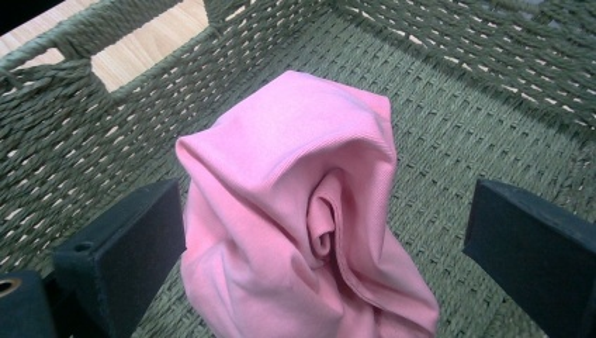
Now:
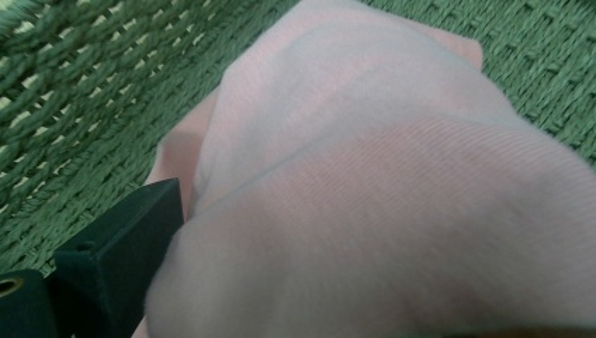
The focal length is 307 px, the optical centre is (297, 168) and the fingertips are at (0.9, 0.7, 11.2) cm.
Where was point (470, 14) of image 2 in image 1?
[385, 82]
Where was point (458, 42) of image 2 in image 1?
[375, 99]
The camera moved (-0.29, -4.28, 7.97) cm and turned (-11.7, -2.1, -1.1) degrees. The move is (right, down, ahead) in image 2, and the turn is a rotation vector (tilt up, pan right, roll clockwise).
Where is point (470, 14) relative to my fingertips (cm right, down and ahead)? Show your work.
Same point in image 1: (385, 82)
Lens distortion: small
With the camera's turn undone = (385, 82) rotated by (11.7, 2.1, 1.1) degrees = (408, 10)
Shift in x = 408 - 470 = -62 px
Pixels from centre = 408 - 297 = 111 px
Depth = (focal length · move right - pixels from centre · move ahead) / shift = (307 · (-0.29) - 111 · 7.97) / (-62) = (-89.03 - 884.67) / (-62) = -973.7 / (-62) = 15.7 cm
Right of the camera = (x - centre x) · depth / focal length = (470 - 297) · 15.7 / 307 = 8.8 cm
Down from the camera = (y - centre y) · depth / focal length = (14 - 168) · 15.7 / 307 = -7.9 cm
Offset = (right, down, depth) - fingertips = (8.8, -7.9, 15.7) - (0.9, 0.7, 11.2) = (7.9, -8.6, 4.5) cm
If I closed now, would that point be between the fingertips? no
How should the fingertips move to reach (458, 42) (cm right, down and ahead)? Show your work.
Same point in image 1: (375, 99)
Lens distortion: small
With the camera's turn undone = (375, 99) rotated by (11.7, 2.1, 1.1) degrees = (395, 30)
Shift in x = 395 - 458 = -63 px
Pixels from centre = 395 - 297 = 98 px
Depth = (focal length · move right - pixels from centre · move ahead) / shift = (307 · (-0.29) - 98 · 7.97) / (-63) = (-89.03 - 781.06) / (-63) = -870.09 / (-63) = 13.8 cm
Right of the camera = (x - centre x) · depth / focal length = (458 - 297) · 13.8 / 307 = 7.2 cm
Down from the camera = (y - centre y) · depth / focal length = (42 - 168) · 13.8 / 307 = -5.7 cm
Offset = (right, down, depth) - fingertips = (7.2, -5.7, 13.8) - (0.9, 0.7, 11.2) = (6.3, -6.4, 2.6) cm
If I closed now, would that point be between the fingertips? no
